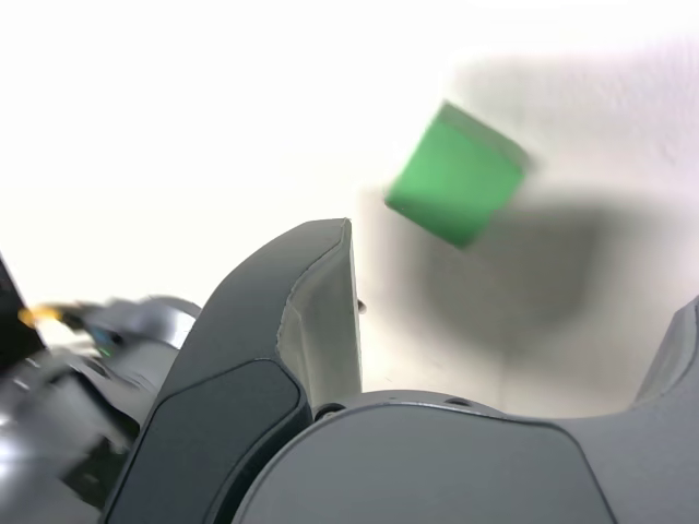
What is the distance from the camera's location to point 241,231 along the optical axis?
0.256m

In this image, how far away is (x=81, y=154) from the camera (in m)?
0.265

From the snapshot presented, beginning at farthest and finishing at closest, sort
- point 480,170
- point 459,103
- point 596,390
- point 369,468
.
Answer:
point 596,390
point 459,103
point 480,170
point 369,468

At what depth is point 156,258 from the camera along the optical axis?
0.288 metres

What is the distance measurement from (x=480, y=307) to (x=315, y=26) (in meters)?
0.162

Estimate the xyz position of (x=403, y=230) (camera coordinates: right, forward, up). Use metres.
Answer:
(0.030, 0.224, 0.017)

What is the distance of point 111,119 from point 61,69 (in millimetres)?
37

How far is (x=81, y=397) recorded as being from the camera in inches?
9.19

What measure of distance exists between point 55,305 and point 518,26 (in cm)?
37.7

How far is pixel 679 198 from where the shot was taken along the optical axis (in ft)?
0.582

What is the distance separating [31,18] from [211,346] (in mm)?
258

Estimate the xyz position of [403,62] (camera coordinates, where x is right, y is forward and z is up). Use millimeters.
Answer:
(25, 185, 87)

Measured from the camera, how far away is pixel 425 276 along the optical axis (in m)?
0.233

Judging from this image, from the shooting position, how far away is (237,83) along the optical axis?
0.212 meters

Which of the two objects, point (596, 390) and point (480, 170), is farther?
point (596, 390)

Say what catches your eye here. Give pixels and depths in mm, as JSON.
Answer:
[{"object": "green cube", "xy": [457, 176], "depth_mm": 161}]

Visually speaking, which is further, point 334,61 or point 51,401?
point 51,401

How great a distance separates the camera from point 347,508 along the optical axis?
5.1 centimetres
